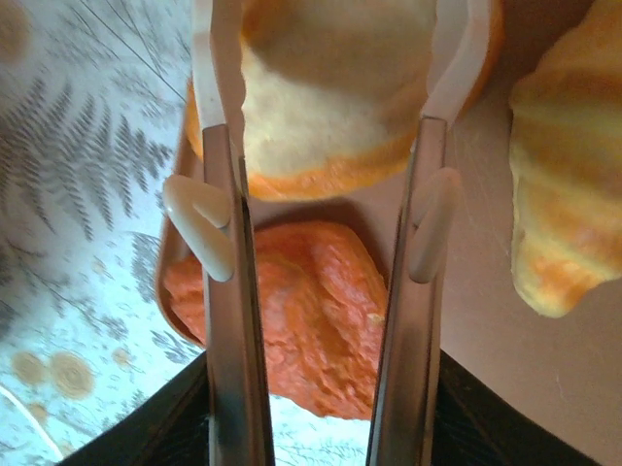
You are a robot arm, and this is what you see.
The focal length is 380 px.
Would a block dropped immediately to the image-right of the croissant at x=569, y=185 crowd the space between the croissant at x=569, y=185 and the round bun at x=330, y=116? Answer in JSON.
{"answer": "no"}
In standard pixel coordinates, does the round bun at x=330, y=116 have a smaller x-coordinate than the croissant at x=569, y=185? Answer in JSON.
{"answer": "yes"}
